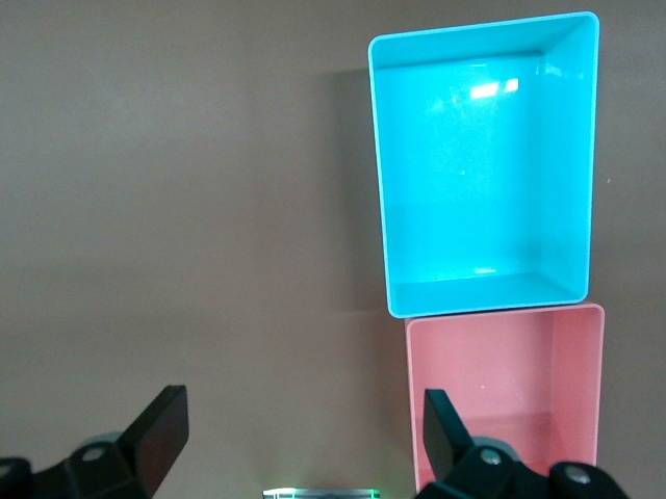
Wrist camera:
how wide the blue bin at pixel 484,106 is?
about 25.0 cm
